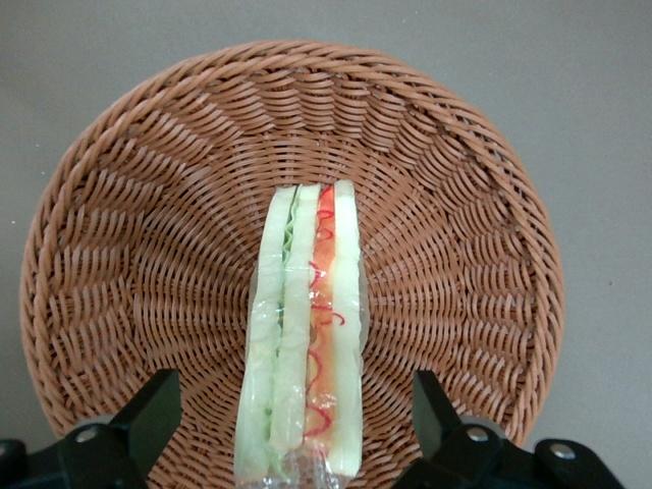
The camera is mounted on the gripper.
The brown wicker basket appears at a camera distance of 9.8 inches.
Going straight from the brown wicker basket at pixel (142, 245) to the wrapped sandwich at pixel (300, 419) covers 6.4 inches.
